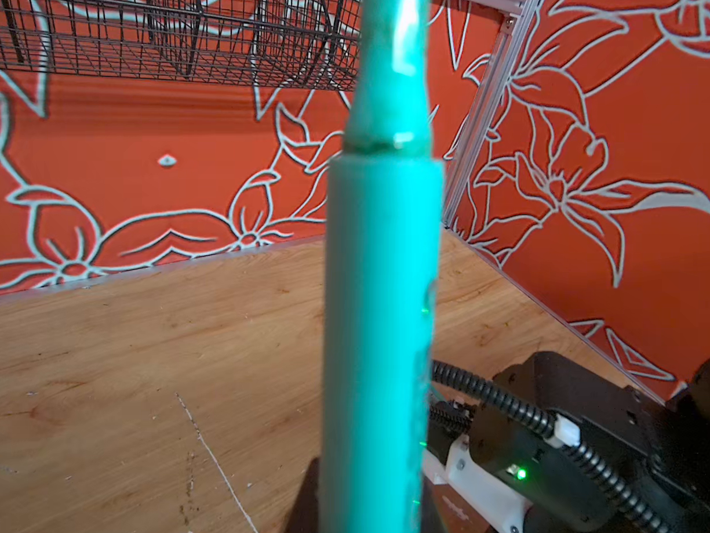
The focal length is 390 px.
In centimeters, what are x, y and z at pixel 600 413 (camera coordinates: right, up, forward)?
(11.0, -6.1, 17.6)

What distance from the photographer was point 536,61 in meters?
0.684

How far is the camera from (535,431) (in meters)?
0.173

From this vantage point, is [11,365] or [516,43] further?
[516,43]

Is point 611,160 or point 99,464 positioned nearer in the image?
point 99,464

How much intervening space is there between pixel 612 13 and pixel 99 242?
0.795 meters

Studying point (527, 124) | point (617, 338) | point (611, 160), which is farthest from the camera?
point (527, 124)

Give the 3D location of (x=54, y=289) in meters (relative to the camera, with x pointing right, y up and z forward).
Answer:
(-0.364, -0.025, 0.475)

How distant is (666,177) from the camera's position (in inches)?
22.40

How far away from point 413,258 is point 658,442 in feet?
0.661

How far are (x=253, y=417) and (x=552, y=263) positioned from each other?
0.595m

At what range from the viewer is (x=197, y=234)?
22.64 inches

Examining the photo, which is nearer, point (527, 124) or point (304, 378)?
point (304, 378)

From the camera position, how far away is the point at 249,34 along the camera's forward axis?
1.495 feet

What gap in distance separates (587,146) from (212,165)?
0.597 metres

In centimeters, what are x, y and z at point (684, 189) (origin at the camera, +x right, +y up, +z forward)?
(47.3, 10.4, 55.6)

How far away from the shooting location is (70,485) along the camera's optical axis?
324 mm

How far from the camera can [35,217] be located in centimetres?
44.4

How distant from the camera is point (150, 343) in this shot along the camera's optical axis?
17.40 inches

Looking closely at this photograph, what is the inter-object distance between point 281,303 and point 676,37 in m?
0.644

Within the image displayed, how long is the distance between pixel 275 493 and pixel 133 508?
0.370 ft

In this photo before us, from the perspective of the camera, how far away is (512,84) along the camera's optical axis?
0.727 meters

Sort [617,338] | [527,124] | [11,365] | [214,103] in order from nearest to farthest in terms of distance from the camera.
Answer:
[11,365] < [214,103] < [617,338] < [527,124]
